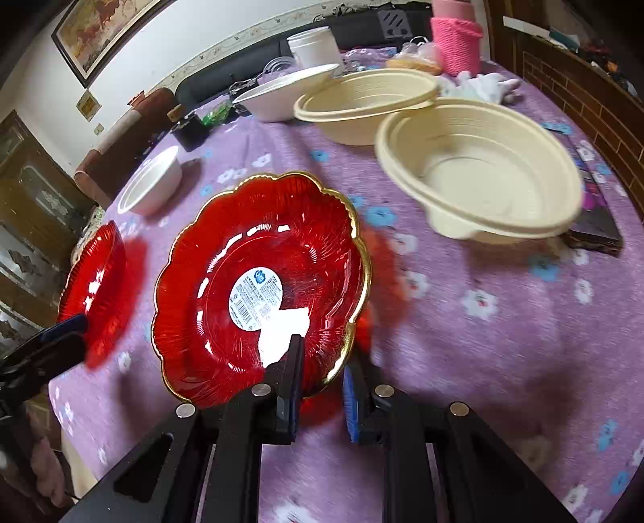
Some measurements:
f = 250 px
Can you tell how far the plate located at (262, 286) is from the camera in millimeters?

Depth: 159mm.

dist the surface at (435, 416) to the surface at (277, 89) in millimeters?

Roughly 297mm in a straight line.

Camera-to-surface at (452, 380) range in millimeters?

About 103mm from the camera.

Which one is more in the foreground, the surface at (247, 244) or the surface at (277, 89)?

It's the surface at (247, 244).

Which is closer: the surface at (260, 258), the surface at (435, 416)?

The surface at (435, 416) sits closer.

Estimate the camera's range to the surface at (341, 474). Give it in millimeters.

I'd say 98mm.

